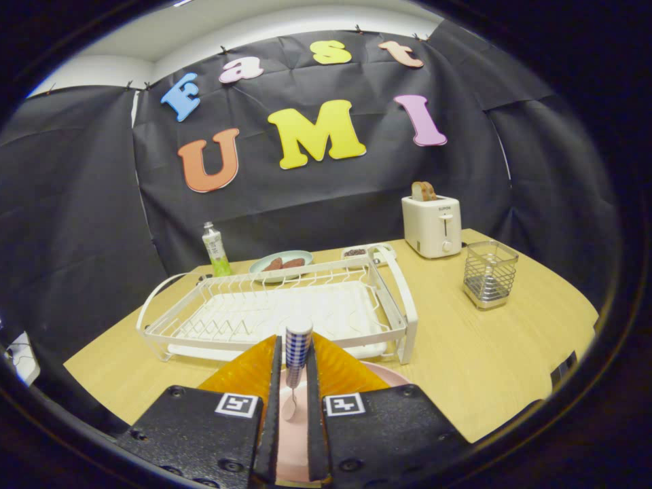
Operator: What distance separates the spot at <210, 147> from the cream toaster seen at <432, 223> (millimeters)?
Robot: Roughly 904 mm in a straight line.
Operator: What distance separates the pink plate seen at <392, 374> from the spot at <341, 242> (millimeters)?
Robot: Roughly 698 mm in a straight line.
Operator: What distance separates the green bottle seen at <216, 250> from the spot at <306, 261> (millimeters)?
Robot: Roughly 284 mm in a straight line.
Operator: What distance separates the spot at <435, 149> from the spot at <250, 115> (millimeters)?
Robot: Roughly 799 mm in a straight line.
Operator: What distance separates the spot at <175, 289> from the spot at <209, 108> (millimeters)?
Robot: Roughly 916 mm in a straight line.
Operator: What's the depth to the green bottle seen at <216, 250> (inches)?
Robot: Close to 23.5 in.
